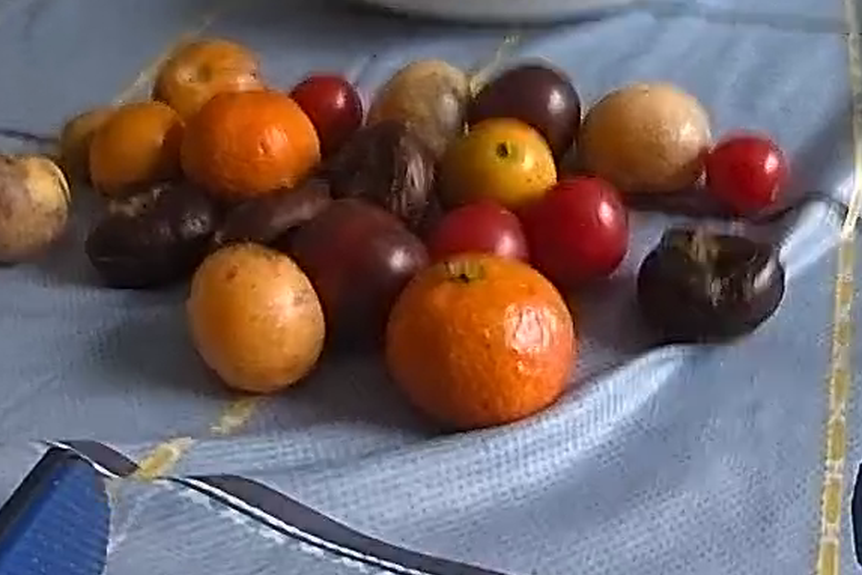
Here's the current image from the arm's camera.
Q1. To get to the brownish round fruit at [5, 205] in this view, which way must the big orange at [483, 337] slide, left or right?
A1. Left.

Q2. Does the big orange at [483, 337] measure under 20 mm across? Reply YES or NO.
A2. NO.

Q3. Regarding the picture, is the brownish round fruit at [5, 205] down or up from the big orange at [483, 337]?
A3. Up.

